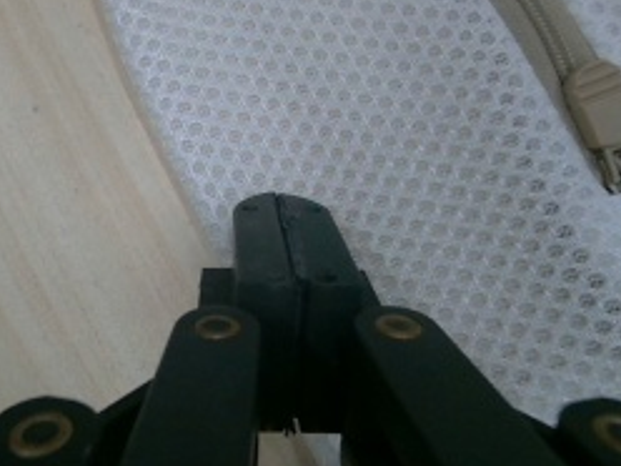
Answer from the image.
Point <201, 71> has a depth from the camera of 12 cm.
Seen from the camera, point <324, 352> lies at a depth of 7 cm.
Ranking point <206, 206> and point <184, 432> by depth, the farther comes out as point <206, 206>.
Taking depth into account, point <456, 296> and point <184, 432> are 8 cm apart.
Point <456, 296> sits 11 cm from the camera.
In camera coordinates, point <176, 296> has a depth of 11 cm.
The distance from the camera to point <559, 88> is 12 cm.
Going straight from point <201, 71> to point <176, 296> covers 5 cm.
